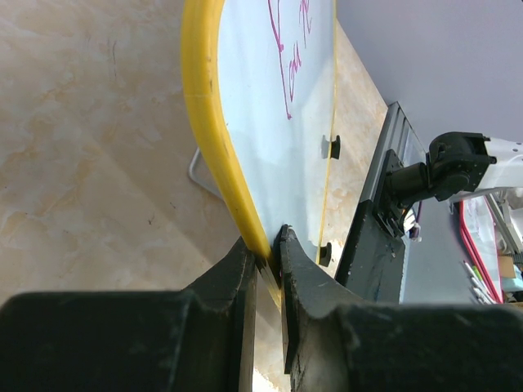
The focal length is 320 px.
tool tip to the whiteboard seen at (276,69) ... 7 centimeters.
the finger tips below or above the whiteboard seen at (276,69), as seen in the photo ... Below.
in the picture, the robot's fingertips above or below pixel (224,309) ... Above.
